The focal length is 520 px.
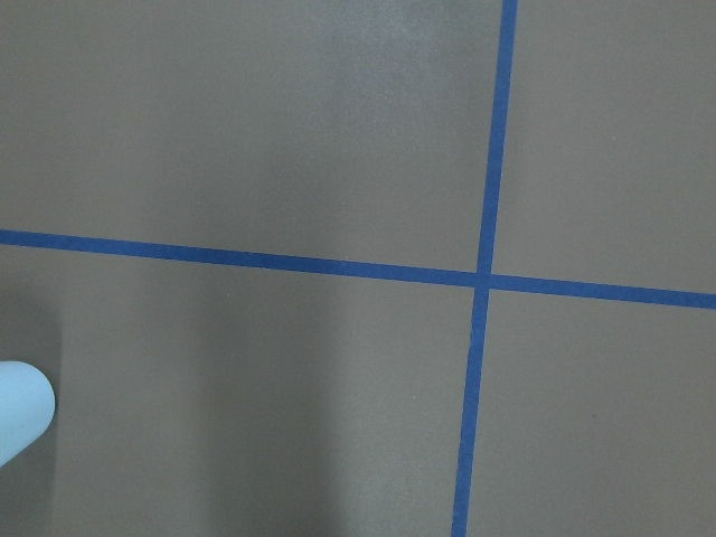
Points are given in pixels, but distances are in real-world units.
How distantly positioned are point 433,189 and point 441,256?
4.5cm

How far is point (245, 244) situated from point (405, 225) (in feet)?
0.36

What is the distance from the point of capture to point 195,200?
34.9cm

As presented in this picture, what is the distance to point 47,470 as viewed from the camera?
35.0cm

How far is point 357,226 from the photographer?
347 millimetres

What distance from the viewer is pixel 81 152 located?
0.35 meters

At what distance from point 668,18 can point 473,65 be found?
13.4 cm

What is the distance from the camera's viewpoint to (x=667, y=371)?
345 millimetres

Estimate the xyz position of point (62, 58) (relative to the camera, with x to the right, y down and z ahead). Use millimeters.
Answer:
(-201, -142, 350)

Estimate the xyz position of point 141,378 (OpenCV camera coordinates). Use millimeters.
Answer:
(-147, 76, 349)

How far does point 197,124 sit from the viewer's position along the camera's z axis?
0.35 metres

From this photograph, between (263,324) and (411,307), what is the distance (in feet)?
0.33

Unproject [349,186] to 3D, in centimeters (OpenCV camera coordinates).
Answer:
(-0.6, -5.4, 34.7)

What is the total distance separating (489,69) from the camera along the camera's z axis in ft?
1.13

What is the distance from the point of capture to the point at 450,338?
0.35 m

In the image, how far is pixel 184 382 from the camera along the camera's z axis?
1.145 ft

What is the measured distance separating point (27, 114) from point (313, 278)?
0.23m

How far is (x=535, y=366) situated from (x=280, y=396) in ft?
0.57
